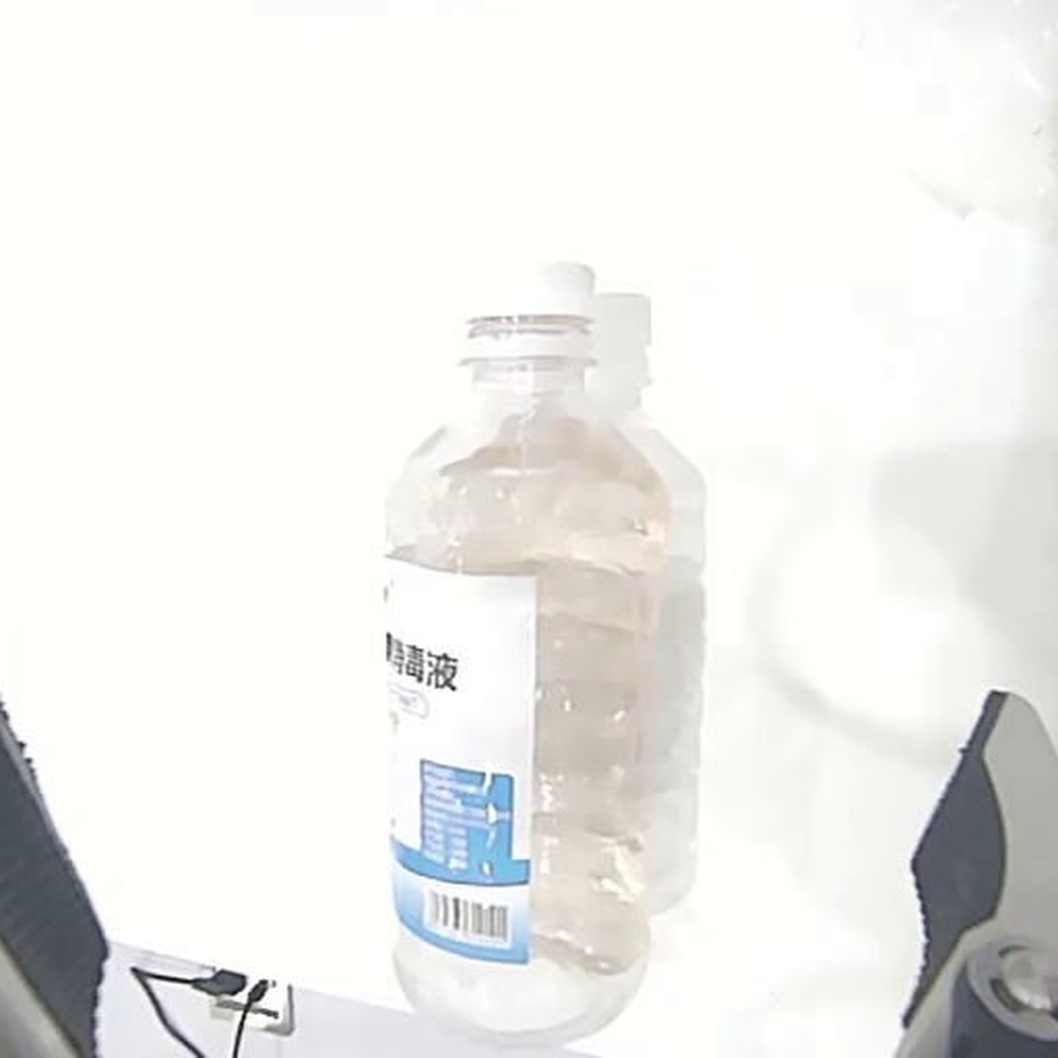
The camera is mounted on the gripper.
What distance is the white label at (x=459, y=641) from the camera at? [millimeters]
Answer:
approx. 211 mm
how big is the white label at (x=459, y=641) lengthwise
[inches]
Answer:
approx. 3.4 in
